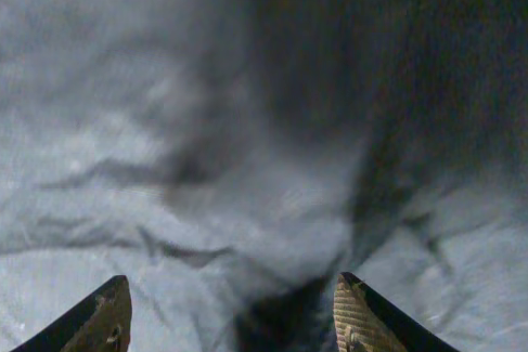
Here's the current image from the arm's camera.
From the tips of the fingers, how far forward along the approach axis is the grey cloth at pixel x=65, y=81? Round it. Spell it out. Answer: four centimetres
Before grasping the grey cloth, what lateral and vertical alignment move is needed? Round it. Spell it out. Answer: five centimetres to the left, five centimetres up
